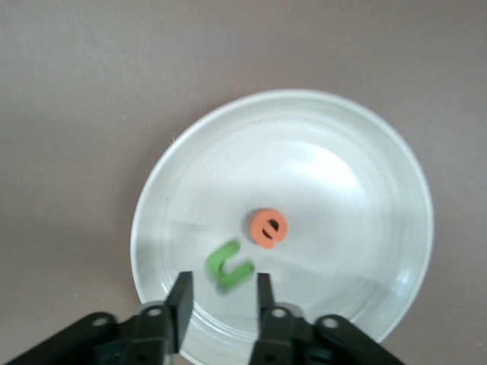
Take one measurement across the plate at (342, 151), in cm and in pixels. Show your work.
Real span ~ 19.4 cm
Opposite edges: (130, 249), (430, 199)
Span in the image = sqrt((430 - 130)**2 + (249 - 199)**2) = 304 px
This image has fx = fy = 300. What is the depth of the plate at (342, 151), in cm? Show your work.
Depth = focal length * real span / span in the image = 300 * 19.4 / 304 = 19.1 cm
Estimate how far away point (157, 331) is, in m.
0.105
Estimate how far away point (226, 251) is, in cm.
20.4
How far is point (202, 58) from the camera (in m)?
0.190
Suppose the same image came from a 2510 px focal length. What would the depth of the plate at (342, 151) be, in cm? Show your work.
Depth = focal length * real span / span in the image = 2510 * 19.4 / 304 = 160.2 cm
